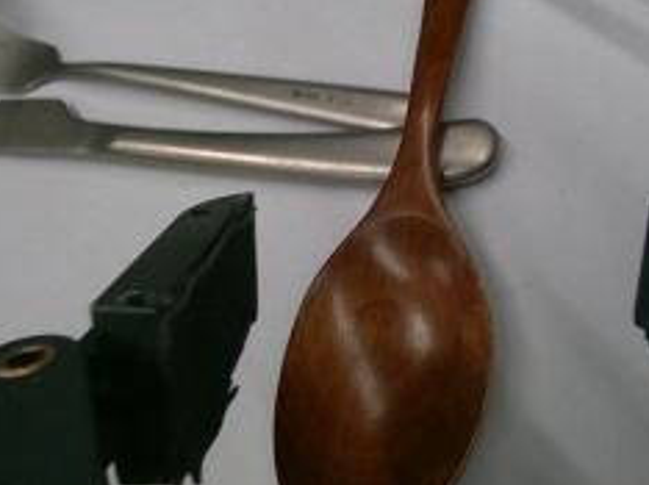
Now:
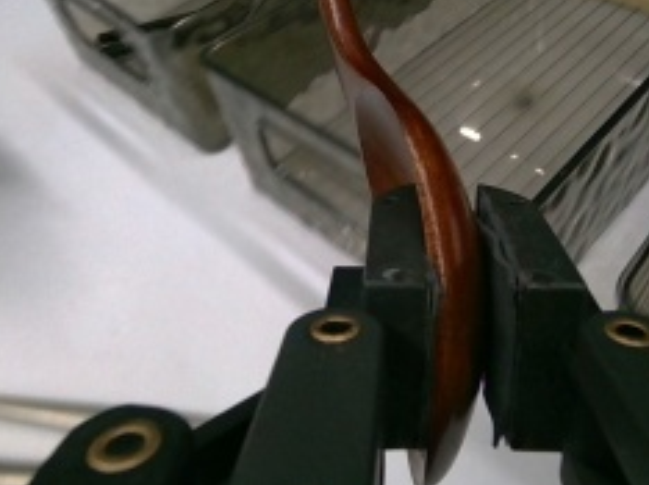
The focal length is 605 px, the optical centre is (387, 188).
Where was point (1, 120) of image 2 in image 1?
out of view
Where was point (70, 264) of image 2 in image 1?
out of view
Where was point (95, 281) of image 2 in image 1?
out of view
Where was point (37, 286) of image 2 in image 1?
out of view
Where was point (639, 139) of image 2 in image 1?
out of view
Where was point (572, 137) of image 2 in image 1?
out of view
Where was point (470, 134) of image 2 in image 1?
out of view
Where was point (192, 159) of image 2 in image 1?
out of view
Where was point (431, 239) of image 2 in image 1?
on the gripper
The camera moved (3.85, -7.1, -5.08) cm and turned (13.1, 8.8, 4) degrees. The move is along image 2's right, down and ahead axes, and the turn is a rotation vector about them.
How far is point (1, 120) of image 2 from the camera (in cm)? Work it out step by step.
In image 1: out of view, so can't triangulate
Depth ≈ 36.0 cm
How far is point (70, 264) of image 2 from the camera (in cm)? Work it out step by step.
In image 1: out of view, so can't triangulate
Depth ≈ 27.7 cm
